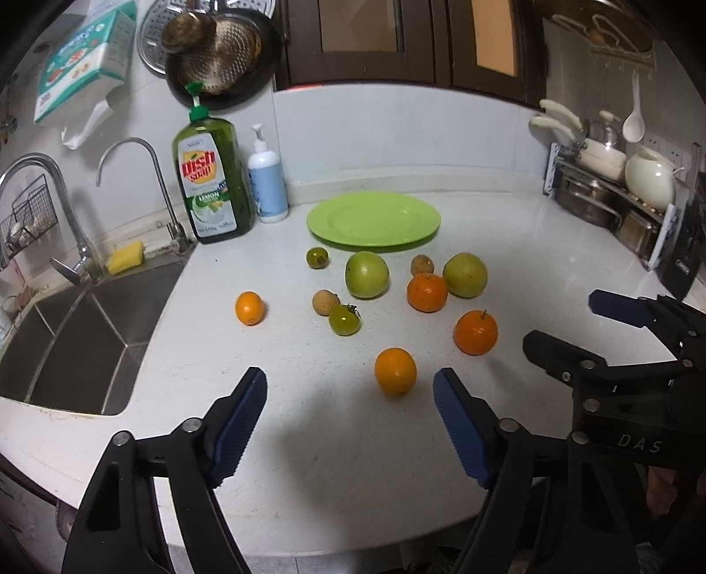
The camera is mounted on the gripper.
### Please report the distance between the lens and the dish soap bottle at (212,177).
36.5 centimetres

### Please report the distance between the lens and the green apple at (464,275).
26.5 centimetres

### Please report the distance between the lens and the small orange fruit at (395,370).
19.4 centimetres

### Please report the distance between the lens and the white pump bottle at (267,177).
41.9 centimetres

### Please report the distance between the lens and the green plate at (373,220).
44.9 centimetres

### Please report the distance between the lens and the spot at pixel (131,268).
44.7 centimetres

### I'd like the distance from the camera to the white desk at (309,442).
18.0 centimetres

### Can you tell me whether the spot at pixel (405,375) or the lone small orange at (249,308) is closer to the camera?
The spot at pixel (405,375)

